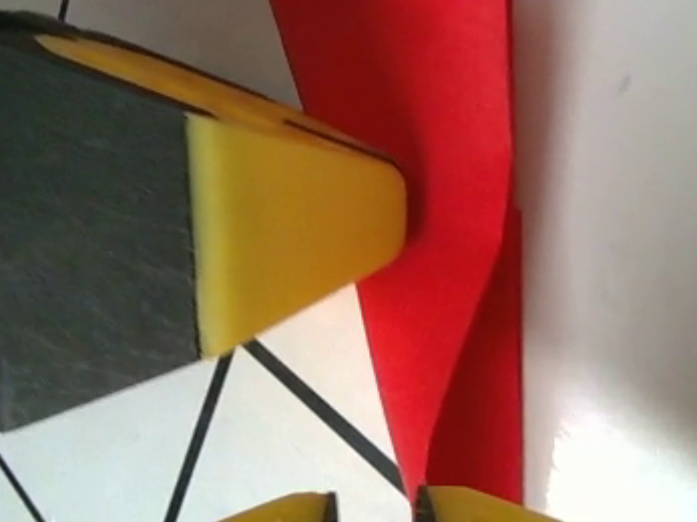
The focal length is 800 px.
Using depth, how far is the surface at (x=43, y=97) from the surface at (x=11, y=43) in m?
0.009 meters
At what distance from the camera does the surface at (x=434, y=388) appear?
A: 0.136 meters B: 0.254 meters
A
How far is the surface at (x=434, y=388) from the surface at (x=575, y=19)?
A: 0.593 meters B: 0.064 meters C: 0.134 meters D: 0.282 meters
B
